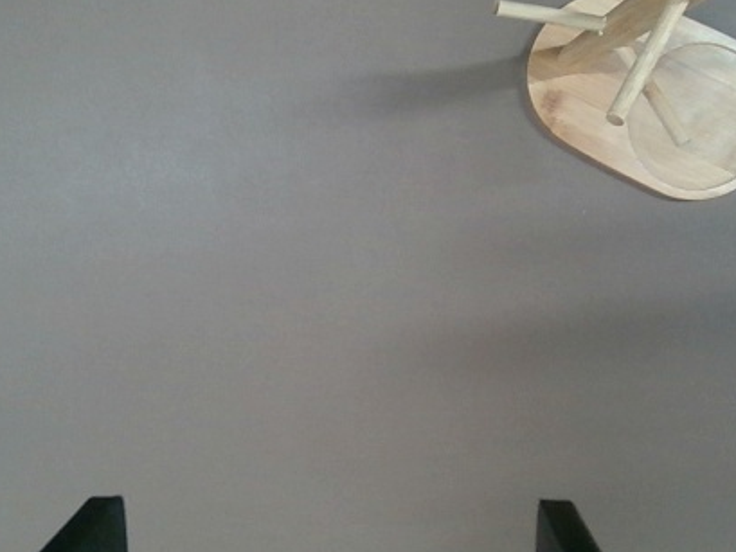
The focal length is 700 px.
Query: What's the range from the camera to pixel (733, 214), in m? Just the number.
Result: 0.594
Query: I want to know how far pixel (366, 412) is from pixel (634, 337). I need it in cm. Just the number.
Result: 24.5
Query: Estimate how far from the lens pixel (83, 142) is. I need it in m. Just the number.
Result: 0.598
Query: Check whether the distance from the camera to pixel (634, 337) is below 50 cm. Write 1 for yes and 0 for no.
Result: 0
